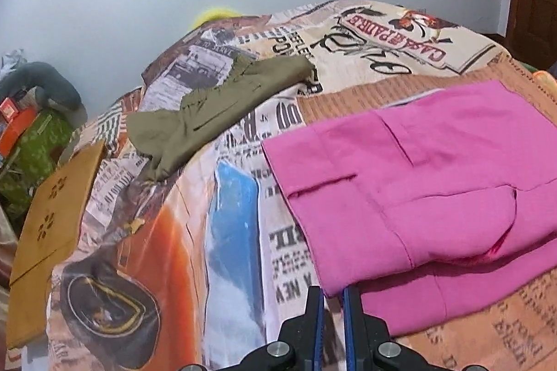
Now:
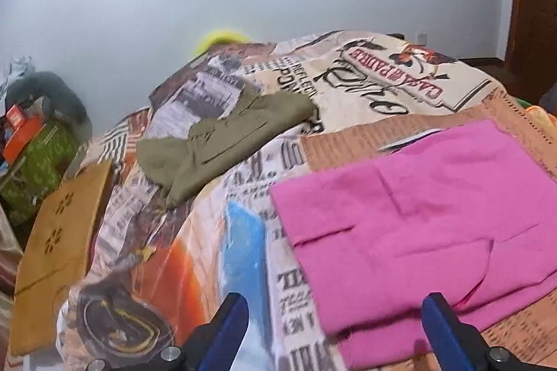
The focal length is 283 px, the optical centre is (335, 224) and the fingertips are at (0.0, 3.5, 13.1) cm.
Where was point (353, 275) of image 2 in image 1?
[358, 224]
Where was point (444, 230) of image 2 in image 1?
[459, 177]
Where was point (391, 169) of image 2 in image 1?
[395, 118]
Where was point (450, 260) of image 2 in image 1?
[472, 203]
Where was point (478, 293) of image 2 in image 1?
[508, 242]
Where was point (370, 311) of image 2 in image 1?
[382, 263]
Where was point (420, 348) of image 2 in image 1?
[445, 313]
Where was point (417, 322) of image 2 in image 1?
[439, 279]
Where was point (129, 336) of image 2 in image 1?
[114, 315]
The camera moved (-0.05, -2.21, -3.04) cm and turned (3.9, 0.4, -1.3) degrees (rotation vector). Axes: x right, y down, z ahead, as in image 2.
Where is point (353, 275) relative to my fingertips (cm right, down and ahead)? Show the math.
Same point in image 1: (358, 224)
Lens distortion: small
Without the rotation = (358, 224) rotated by (-3.9, -0.4, 1.3) degrees = (356, 244)
Parallax in y = 244 − 275 = -31 px
Pixels from centre = 244 − 224 = 20 px
Depth = (focal length × move down − pixels from centre × move ahead) / parallax = (283 × (-2.21) − 20 × (-3.04)) / (-31) = (-625.43 − (-60.8)) / (-31) = -564.63 / (-31) = 18.2 cm
Right of the camera = (x − centre x) × depth / focal length = (353 − 335) × 18.2 / 283 = 1.2 cm
Down from the camera = (y − centre y) × depth / focal length = (275 − 224) × 18.2 / 283 = 3.3 cm
From the fingertips = (right, down, depth) − fingertips = (1.2, 3.3, 18.2) − (0.0, 3.5, 13.1) = (1.2, -0.2, 5.1) cm
Between the fingers? no
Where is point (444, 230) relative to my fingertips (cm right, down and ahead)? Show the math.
Same point in image 1: (459, 177)
Lens distortion: too large to triangulate
Estimated depth ≈ 22.6 cm
Right of the camera ≈ 9.2 cm
Down from the camera ≈ 0.5 cm
From the fingertips = (right, down, depth) − fingertips = (9.2, 0.5, 22.6) − (0.0, 3.5, 13.1) = (9.2, -3.0, 9.5) cm
Between the fingers? no
